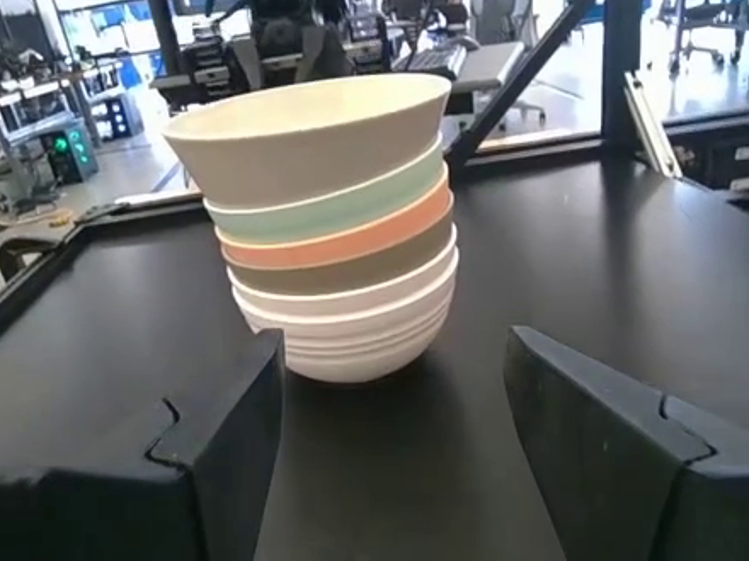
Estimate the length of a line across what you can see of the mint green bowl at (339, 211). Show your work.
Physical span: about 13.0 cm
Edges: (221, 229), (442, 171)
Span in the image = sqrt((442 - 221)^2 + (229 - 171)^2) = 228 px
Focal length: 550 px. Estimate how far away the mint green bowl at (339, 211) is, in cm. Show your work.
Distance from the camera = focal length * physical span / span in the image = 550 * 13.0 / 228 = 31.4 cm
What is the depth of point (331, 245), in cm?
29.7
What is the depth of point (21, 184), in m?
4.49
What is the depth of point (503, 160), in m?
0.74
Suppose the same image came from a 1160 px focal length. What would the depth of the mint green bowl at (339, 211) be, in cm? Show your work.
Distance from the camera = focal length * physical span / span in the image = 1160 * 13.0 / 228 = 66.1 cm
